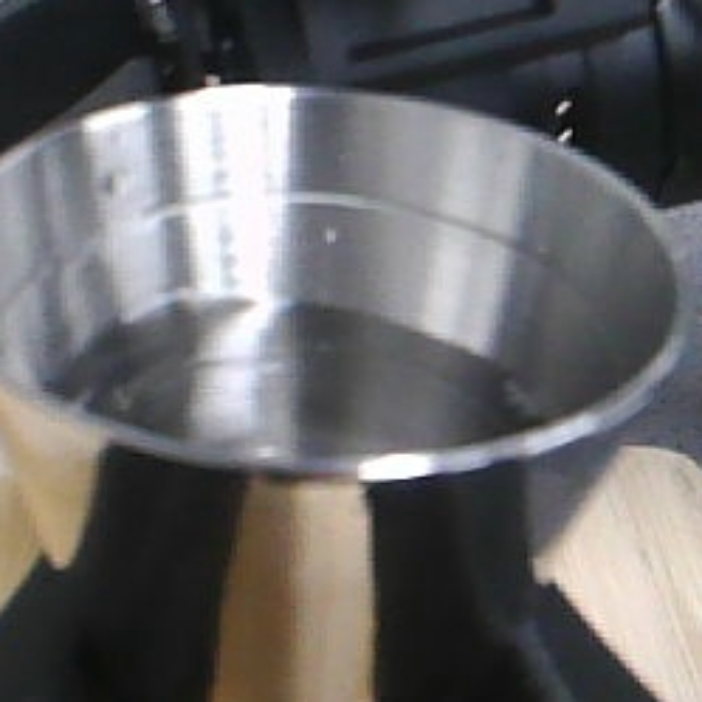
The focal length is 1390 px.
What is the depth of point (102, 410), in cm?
10.7
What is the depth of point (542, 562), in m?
0.086
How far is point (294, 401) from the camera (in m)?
0.113
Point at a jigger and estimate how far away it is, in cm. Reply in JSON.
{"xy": [305, 348], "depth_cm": 11.4}
